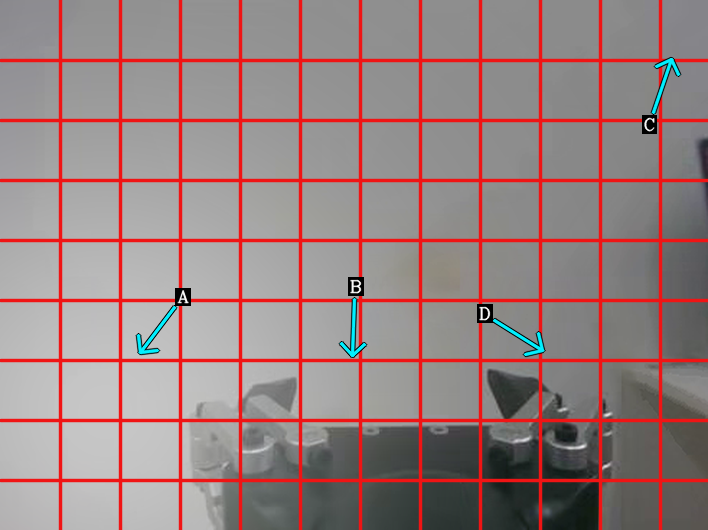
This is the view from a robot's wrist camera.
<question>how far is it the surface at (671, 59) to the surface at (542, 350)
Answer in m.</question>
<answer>Roughly 0.403 meters.</answer>
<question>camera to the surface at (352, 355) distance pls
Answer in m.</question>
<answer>Roughly 0.580 meters.</answer>
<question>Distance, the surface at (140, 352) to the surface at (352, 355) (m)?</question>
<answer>Roughly 0.252 meters.</answer>
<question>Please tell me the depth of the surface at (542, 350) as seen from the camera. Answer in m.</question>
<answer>Roughly 0.589 meters.</answer>
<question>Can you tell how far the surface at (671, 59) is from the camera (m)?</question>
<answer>Roughly 0.586 meters.</answer>
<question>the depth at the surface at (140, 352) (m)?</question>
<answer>Roughly 0.570 meters.</answer>
